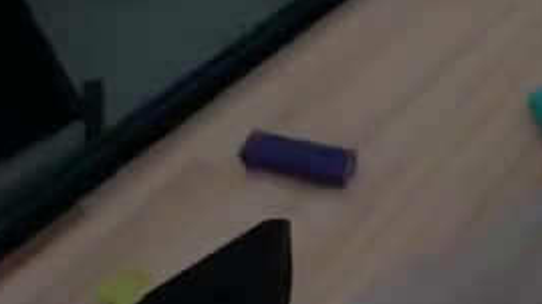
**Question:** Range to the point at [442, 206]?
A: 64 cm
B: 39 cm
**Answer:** B

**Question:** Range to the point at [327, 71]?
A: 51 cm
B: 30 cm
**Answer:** A

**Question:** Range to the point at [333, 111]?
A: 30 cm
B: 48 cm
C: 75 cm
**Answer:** B

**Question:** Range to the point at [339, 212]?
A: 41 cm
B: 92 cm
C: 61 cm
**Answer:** A

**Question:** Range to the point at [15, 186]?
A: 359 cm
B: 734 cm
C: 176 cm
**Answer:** C

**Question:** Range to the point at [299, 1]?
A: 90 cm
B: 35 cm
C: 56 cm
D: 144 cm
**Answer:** C

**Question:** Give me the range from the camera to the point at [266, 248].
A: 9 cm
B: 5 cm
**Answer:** A

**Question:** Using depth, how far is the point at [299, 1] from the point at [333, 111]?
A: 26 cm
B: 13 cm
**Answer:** B

